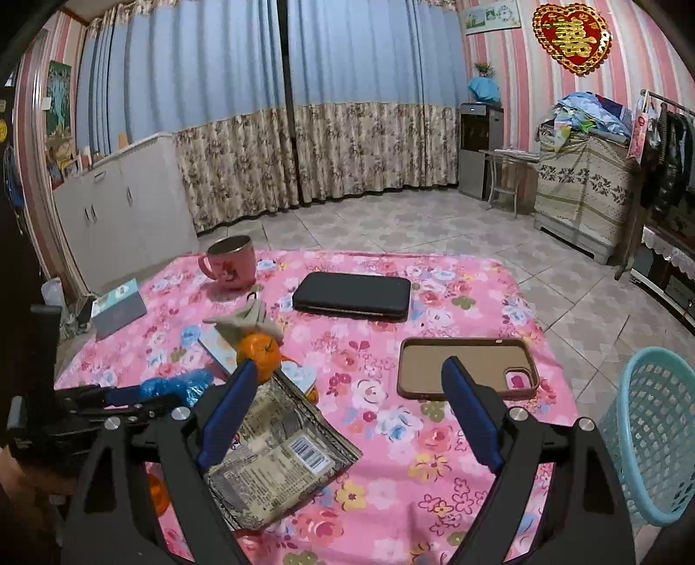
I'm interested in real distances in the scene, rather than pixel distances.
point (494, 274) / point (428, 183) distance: 2.61 m
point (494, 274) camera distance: 0.39 m
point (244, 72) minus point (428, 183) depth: -1.12 m
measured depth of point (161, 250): 1.51 m
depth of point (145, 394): 0.19 m
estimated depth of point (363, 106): 2.07 m
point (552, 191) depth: 1.48 m
